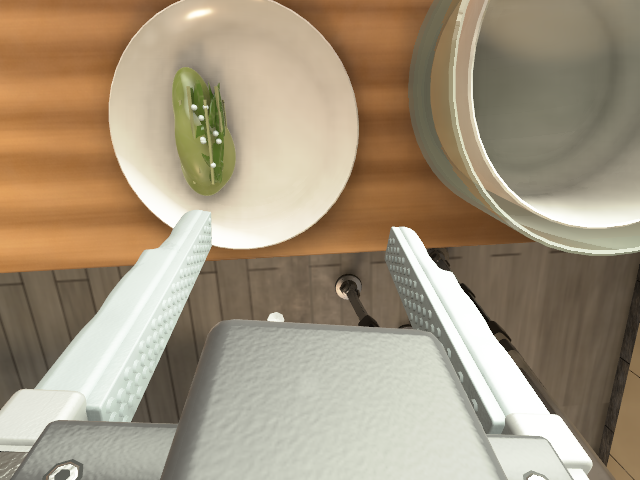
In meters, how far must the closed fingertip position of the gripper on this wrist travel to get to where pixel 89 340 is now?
0.10

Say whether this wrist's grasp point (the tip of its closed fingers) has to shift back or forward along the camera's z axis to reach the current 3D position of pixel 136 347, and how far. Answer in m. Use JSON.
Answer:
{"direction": "back", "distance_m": 0.081}

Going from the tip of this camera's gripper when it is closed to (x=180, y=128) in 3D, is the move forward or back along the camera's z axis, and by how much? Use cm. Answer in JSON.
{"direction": "forward", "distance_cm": 13.5}

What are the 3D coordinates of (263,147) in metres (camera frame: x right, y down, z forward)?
(-0.051, -0.084, 0.343)

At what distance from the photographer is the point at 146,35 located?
0.982 ft

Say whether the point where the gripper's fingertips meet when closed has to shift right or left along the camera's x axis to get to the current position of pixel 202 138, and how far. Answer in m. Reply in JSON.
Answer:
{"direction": "left", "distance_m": 0.087}

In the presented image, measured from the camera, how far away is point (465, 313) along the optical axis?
11.2cm

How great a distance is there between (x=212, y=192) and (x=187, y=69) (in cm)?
10.2

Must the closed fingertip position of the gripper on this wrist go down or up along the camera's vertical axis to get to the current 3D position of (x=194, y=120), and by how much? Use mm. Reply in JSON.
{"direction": "up", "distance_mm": 95}

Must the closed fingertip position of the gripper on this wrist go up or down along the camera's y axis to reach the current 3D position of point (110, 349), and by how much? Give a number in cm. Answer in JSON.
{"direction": "down", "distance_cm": 2.6}

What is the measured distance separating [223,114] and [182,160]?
5.1 cm

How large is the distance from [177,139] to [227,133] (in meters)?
0.04

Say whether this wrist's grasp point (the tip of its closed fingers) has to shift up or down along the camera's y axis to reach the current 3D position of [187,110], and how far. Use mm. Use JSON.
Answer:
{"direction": "up", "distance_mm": 102}

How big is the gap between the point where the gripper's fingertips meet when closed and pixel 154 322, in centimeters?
8.2

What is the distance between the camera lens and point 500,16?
31.5 centimetres

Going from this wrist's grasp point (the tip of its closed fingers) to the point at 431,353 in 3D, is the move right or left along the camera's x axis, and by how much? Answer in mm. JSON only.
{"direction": "right", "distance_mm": 22}

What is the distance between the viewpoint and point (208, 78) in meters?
0.32

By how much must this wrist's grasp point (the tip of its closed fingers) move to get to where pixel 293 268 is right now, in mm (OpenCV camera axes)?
(-86, 103, 1178)

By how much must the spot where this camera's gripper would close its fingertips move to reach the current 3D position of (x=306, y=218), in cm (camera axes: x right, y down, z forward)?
(-0.4, -1.8, 18.3)

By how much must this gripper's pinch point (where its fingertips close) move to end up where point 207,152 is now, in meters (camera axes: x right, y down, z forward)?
(-0.085, -0.071, 0.146)
